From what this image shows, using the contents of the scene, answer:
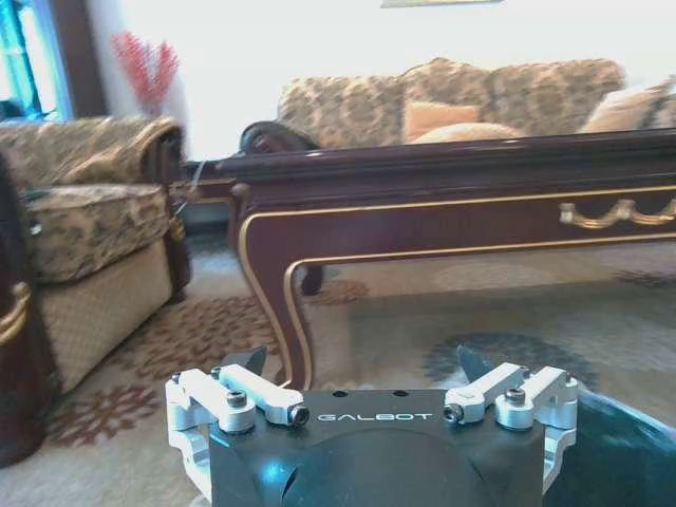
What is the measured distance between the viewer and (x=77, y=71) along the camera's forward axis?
2.430 meters

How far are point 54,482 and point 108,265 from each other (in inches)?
20.93

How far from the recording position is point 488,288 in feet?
4.895

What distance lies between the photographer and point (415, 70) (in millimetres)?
2543

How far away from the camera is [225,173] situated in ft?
2.340

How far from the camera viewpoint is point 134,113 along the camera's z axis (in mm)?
2766

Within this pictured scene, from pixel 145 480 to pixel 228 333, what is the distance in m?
0.589

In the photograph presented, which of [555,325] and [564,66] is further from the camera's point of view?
[564,66]

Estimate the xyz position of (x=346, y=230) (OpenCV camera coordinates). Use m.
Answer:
(0.013, -0.053, 0.781)

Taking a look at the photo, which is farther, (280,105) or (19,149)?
(280,105)

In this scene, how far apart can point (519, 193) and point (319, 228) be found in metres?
0.375

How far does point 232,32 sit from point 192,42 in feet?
0.886

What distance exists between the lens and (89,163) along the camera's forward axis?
51.40 inches

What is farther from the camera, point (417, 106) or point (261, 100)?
point (261, 100)

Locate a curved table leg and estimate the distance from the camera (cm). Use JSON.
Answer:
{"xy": [269, 286], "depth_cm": 81.1}

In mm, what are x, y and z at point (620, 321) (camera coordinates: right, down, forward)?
(788, 176, 1159)

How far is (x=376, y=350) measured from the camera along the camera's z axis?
110.0cm

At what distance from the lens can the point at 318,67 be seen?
271.5 centimetres
